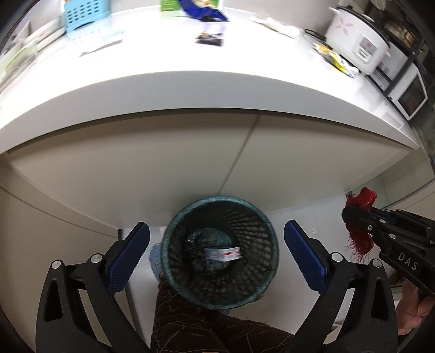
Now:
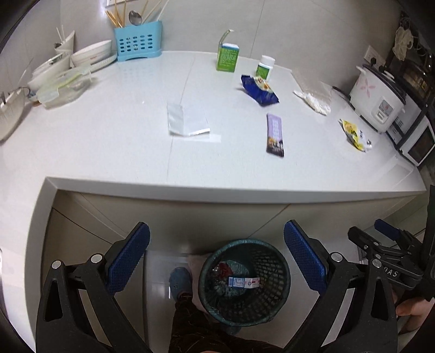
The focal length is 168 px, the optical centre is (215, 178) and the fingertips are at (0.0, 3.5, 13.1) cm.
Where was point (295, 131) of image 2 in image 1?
[248, 41]
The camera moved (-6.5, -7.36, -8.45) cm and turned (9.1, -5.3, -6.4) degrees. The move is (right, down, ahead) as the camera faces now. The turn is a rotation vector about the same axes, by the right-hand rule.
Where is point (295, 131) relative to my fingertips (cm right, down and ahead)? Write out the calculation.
Same point in image 1: (248, 41)
Lens distortion: too large to triangulate
Estimated depth ≈ 26.7 cm
Right of the camera ≈ 14.3 cm
Down from the camera ≈ -8.4 cm
From the fingertips = (right, down, depth) − fingertips = (14.3, -8.4, 26.7) − (0.0, 3.5, 13.1) = (14.3, -11.9, 13.6) cm
Would the fingertips close on that exact spot? no
